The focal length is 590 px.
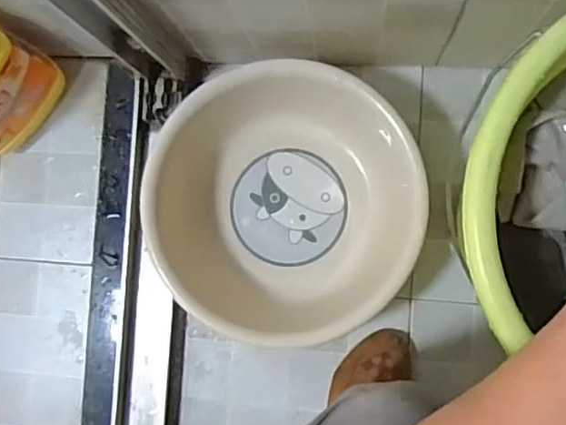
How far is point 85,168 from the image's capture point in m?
0.790

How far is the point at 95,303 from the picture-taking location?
77.6cm

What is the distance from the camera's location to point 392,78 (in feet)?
2.577

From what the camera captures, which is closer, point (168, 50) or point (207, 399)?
point (168, 50)

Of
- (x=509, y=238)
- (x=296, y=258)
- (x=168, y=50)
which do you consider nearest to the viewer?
(x=509, y=238)

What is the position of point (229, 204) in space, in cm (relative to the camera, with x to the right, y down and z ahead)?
(-7.2, -1.1, 78.0)

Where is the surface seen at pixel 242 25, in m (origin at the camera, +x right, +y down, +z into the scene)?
(-0.046, -0.206, 0.651)

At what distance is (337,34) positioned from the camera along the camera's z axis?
2.217 feet

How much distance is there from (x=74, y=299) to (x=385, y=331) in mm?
406

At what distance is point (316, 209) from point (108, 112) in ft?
1.023

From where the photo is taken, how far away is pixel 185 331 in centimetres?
78.1

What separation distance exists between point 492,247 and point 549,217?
0.314ft

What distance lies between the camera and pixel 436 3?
0.565 meters

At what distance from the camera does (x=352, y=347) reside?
76.4 centimetres

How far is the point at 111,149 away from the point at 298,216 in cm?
26.6

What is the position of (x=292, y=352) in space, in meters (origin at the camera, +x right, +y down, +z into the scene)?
(0.011, 0.182, 0.771)

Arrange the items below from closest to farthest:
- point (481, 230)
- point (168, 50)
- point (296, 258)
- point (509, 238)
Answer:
point (481, 230), point (509, 238), point (168, 50), point (296, 258)

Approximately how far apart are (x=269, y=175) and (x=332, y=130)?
101mm

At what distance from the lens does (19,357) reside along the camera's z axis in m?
0.789

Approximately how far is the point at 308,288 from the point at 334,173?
152mm

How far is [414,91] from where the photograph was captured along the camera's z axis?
771 millimetres

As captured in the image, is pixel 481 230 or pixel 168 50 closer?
pixel 481 230
